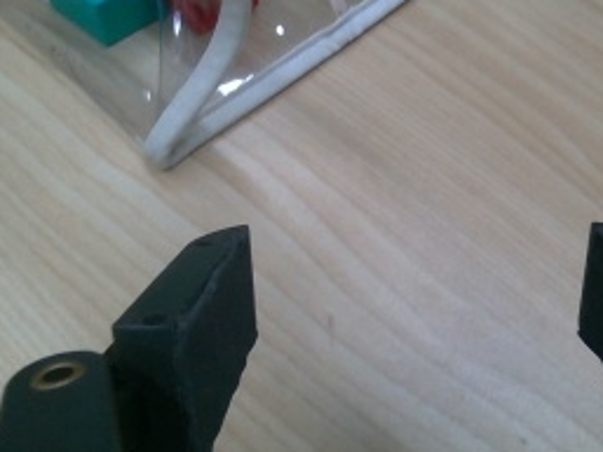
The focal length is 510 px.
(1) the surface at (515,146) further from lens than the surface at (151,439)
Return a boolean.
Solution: true
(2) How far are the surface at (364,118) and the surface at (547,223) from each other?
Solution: 8.2 centimetres
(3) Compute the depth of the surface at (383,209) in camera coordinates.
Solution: 18.1 centimetres
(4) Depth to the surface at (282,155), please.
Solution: 18.9 centimetres
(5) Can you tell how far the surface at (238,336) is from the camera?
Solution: 9.0 centimetres
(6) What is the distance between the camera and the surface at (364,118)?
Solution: 20.2 centimetres
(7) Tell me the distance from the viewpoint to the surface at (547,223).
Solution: 18.3 centimetres
